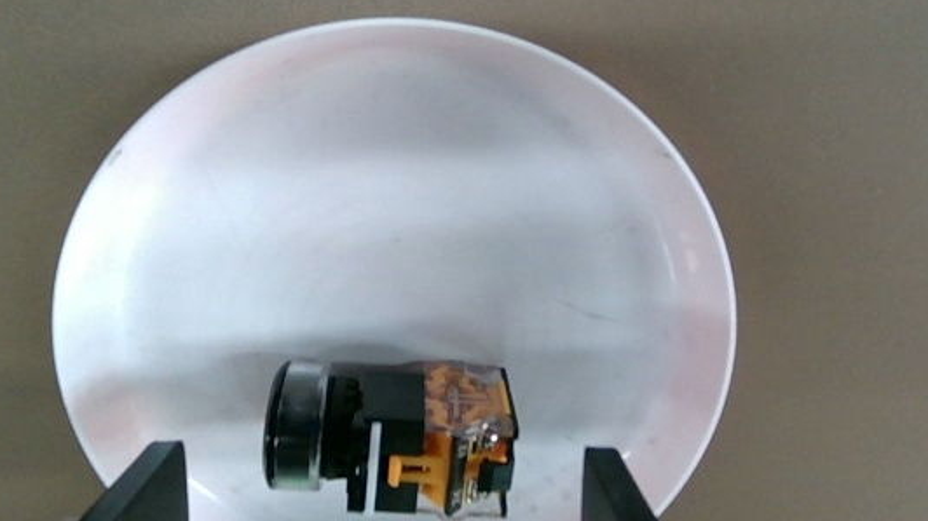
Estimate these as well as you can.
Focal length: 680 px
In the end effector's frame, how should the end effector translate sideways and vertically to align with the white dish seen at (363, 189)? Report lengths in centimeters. left by 0.9 centimeters, up by 6.5 centimeters
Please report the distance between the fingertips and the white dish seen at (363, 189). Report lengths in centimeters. approx 7.2 centimeters
